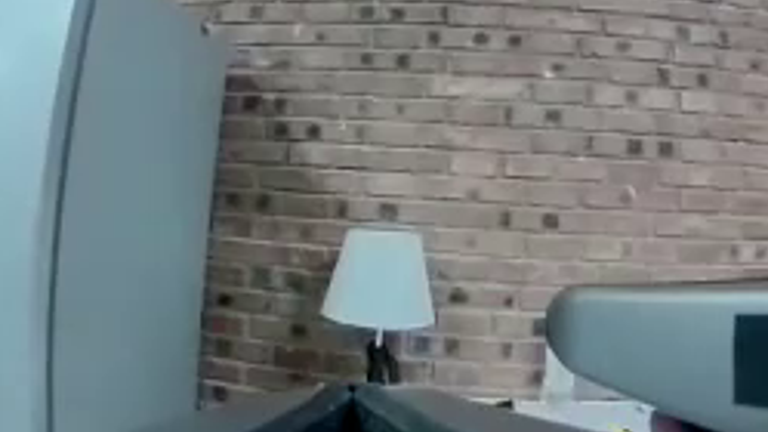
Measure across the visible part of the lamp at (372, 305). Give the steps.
True size ~ 20.5 cm
Edge pixels: (322, 305), (433, 305)
Size in the image = 433 - 322 = 111 px
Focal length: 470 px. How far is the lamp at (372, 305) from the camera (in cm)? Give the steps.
Depth = focal length * true size / size in the image = 470 * 20.5 / 111 = 86.8 cm
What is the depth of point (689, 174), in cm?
94.5
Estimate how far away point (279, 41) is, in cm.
112.7
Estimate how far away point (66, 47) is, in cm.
52.9
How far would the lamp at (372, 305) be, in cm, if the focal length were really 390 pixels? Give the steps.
Depth = focal length * true size / size in the image = 390 * 20.5 / 111 = 72.0 cm
